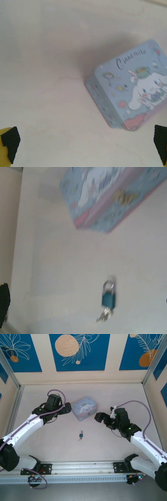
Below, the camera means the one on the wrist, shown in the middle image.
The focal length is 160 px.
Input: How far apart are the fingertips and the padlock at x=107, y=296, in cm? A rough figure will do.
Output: around 21 centimetres
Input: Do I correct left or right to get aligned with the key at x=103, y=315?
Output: right
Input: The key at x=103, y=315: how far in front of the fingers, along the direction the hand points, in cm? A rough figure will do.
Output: around 13 centimetres
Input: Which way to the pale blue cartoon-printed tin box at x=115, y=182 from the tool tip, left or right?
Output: right
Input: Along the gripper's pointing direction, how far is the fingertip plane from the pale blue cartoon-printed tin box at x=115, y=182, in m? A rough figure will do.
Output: around 0.16 metres
